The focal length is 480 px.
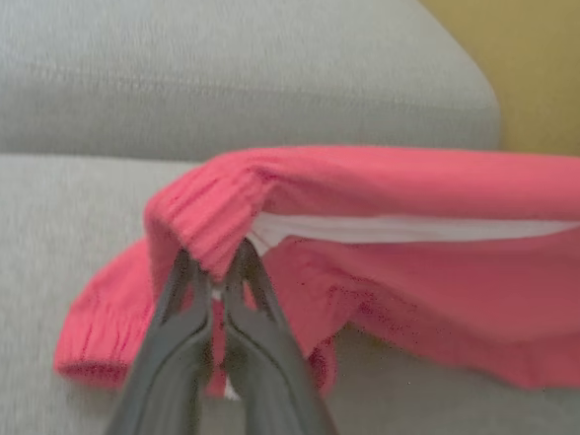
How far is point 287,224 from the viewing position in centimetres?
12.5

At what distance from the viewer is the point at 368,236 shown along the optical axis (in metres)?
0.138

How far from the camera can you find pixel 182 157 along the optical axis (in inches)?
15.98

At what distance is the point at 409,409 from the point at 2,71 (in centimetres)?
36.2

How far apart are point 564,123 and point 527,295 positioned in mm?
470

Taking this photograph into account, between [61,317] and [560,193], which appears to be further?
[61,317]

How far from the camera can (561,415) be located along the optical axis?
0.708ft

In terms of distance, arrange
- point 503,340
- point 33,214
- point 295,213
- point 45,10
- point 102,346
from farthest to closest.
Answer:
point 45,10
point 33,214
point 503,340
point 102,346
point 295,213

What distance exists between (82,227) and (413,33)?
45.9 cm

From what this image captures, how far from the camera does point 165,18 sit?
404 millimetres

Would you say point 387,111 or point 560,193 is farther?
point 387,111

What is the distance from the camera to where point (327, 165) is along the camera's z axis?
0.118 meters

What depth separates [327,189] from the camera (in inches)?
4.69

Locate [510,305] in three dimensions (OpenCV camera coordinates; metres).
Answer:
(0.071, 0.029, 0.169)

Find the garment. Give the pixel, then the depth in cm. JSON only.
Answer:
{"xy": [522, 295], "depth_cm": 16.9}

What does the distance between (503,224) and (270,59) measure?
1.069 ft

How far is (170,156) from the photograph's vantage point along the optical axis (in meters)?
0.401

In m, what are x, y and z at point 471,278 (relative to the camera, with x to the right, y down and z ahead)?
(0.056, 0.019, 0.161)
